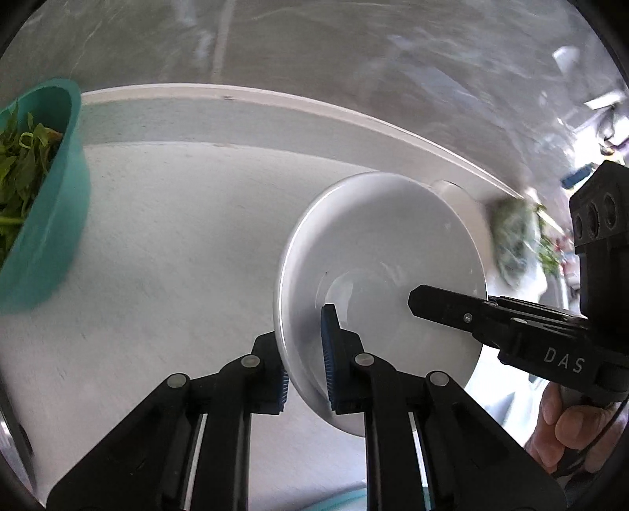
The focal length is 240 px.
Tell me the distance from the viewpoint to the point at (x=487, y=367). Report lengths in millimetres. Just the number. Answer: 286
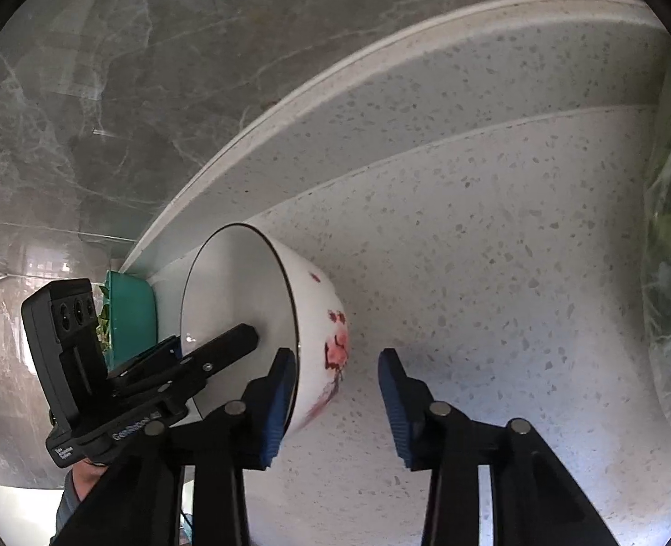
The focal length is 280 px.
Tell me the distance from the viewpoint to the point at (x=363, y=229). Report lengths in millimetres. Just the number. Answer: 147
